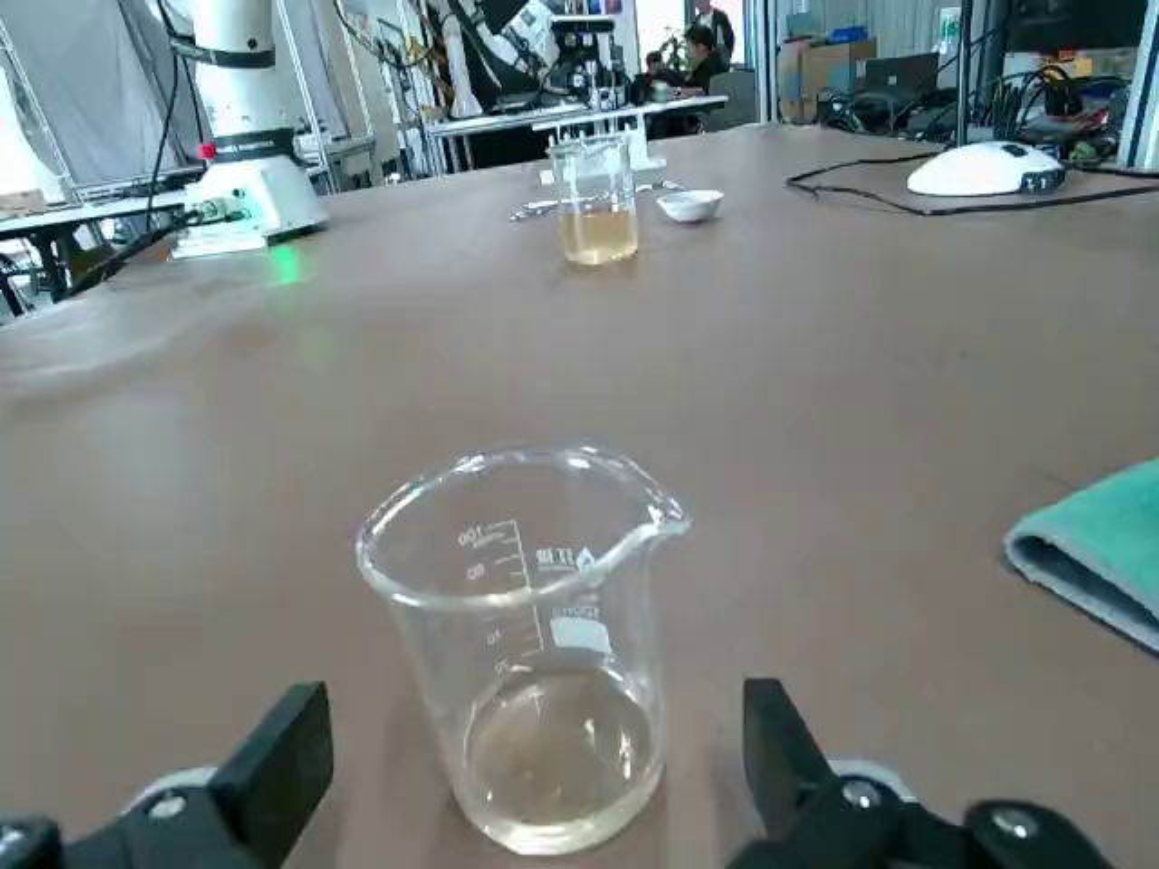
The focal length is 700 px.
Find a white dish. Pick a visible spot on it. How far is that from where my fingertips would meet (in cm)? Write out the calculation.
Where the fingertips would meet: pixel (543, 683), depth ≈ 15.6 cm
White dish: pixel (690, 207), depth ≈ 72.0 cm
Ahead = object depth - fingertip depth = 72.0 - 15.6 = 56.4 cm
Right of the fingertips ≈ 12.0 cm
Down from the fingertips ≈ -29.2 cm
Total distance = √(ahead² + right² + down²) = √(56.4² + 12.0² + (-29.2)²) = 64.6 cm
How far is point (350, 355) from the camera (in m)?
0.495
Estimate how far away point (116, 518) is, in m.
0.319
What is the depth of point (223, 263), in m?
0.945
